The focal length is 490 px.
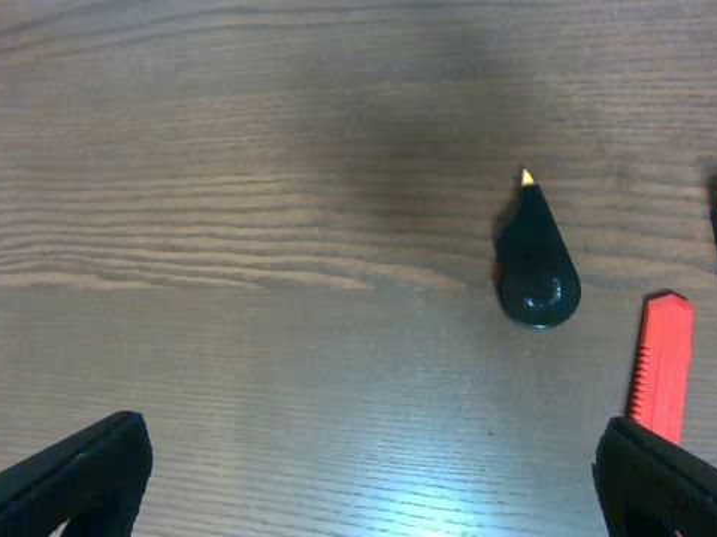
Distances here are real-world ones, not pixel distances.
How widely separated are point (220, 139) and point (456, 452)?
26.9cm

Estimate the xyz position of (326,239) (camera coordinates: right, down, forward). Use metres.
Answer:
(-0.021, -0.020, 0.328)

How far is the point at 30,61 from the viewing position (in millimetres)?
405

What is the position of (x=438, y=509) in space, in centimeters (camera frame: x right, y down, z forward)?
(4.8, 14.4, 28.7)

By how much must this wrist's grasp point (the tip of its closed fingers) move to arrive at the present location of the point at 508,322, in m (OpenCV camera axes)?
(0.091, 0.000, 0.200)

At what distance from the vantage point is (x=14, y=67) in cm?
40.7

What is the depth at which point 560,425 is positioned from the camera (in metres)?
0.281

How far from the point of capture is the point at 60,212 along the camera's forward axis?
375mm

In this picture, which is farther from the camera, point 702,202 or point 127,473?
point 702,202

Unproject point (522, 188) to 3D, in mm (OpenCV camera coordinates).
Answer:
(104, -51, 305)

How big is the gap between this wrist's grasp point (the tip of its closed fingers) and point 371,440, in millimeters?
219

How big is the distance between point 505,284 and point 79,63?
0.374 meters

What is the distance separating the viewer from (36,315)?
0.364 m

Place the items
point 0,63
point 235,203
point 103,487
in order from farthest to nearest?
point 0,63 > point 235,203 > point 103,487

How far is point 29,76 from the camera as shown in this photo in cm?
40.2

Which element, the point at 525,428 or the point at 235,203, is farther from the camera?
the point at 235,203

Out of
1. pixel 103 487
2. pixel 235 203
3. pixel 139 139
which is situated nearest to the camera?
pixel 103 487

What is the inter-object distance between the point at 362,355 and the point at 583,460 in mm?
143

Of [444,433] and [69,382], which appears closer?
[444,433]

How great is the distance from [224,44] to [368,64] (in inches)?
4.52

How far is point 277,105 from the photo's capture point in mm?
352

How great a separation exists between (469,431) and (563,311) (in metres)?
0.091

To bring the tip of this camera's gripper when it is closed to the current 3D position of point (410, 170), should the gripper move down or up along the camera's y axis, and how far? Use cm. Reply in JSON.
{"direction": "up", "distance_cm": 9.9}

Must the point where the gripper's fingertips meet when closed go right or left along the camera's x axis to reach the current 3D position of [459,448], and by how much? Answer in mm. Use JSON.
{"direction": "right", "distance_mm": 60}

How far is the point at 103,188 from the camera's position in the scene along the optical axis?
370 mm

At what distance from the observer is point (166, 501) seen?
321 millimetres

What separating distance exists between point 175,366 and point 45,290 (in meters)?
0.124
